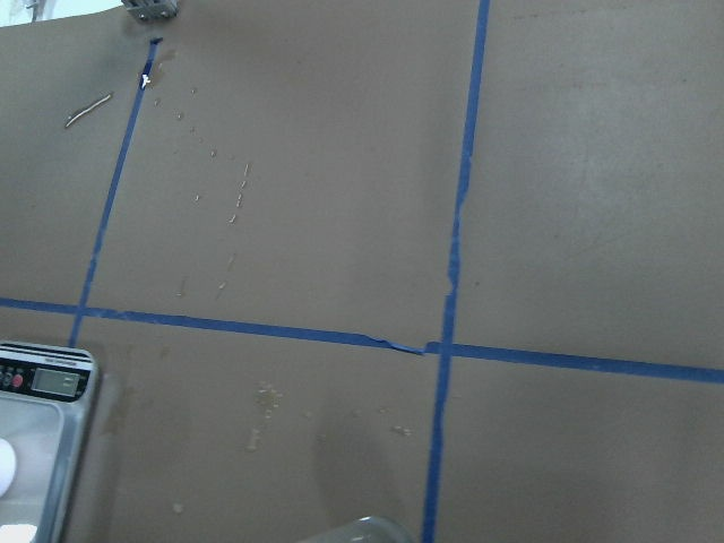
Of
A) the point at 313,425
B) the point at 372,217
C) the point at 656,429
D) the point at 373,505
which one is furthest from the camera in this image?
the point at 372,217

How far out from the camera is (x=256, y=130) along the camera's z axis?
56.0 cm

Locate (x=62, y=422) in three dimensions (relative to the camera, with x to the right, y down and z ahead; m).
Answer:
(-0.278, 0.141, 0.483)

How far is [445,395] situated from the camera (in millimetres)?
421

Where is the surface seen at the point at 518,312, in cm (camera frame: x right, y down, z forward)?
(12.5, 3.5, 42.2)

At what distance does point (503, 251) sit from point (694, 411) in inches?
7.00

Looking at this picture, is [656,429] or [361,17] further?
[361,17]

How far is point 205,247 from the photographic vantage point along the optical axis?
1.757 ft

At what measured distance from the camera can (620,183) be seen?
42.8 centimetres

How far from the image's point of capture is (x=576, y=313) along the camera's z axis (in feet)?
1.34

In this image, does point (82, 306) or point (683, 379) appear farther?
point (82, 306)

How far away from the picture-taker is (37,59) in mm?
712

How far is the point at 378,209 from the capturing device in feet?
1.60

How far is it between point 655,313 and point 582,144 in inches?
6.07

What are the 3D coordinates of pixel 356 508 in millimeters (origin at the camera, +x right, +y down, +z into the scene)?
(-5, 190, 416)

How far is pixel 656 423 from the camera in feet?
1.22

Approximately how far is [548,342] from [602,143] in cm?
17.7

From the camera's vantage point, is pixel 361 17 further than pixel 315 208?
Yes

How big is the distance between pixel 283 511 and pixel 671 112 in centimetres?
46.1

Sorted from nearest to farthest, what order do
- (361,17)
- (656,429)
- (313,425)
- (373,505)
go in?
(656,429), (373,505), (313,425), (361,17)

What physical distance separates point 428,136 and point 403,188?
5.6 centimetres

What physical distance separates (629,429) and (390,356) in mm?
186

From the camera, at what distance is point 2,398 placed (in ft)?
1.69
